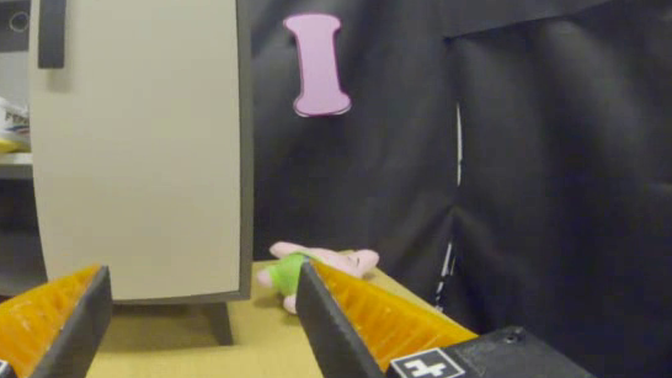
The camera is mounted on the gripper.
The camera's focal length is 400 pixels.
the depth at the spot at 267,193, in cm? 102.2
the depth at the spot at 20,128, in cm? 36.3
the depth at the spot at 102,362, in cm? 43.7
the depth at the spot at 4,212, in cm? 56.6
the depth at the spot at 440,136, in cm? 117.4
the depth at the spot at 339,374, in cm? 10.9
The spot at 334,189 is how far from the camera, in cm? 109.7
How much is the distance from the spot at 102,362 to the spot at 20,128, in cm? 38.7
